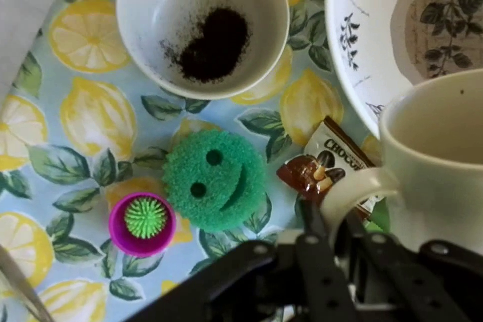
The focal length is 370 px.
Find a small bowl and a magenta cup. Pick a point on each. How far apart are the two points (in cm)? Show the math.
Small bowl: pixel (155, 30), depth ≈ 35.1 cm
Magenta cup: pixel (115, 232), depth ≈ 33.4 cm
Offset across the image ≈ 19.4 cm
Depth offset = 35.1 − 33.4 = 1.7 cm
Straight-line distance = √(offset across the image² + depth offset²) = √(19.4² + 1.7²) = 19.5 cm
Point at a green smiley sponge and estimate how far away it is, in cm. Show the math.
Pixel: (215, 179)
Opposite edges: (179, 143), (251, 214)
Size in pixels = √((251 − 179)² + (214 − 143)²) = 101 px
True size ≈ 9.5 cm
Distance = focal length × true size ÷ size in pixels = 370 × 9.5 ÷ 101 = 34.8 cm
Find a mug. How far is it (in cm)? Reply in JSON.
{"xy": [469, 214], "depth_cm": 12.9}
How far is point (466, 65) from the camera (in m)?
0.373
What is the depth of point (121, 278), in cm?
36.6
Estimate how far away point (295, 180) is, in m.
0.376
